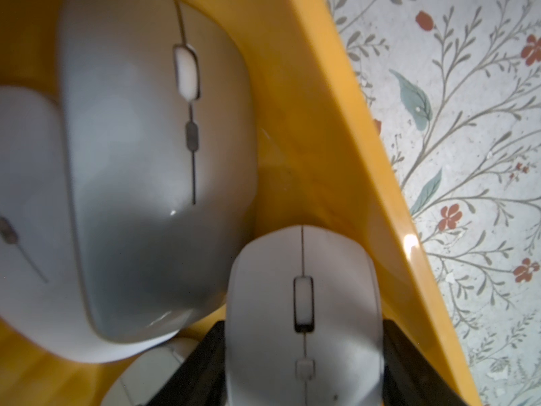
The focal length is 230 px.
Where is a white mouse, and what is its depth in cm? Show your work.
Pixel: (305, 319)
Endpoints: (226, 315), (381, 315)
Apparent size = 381 - 226 = 155 px
Actual size ~ 5.2 cm
Depth = focal length * actual size / apparent size = 230 * 5.2 / 155 = 7.7 cm
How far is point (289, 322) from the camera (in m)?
0.07
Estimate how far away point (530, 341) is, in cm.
16.9
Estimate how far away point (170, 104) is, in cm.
6.6
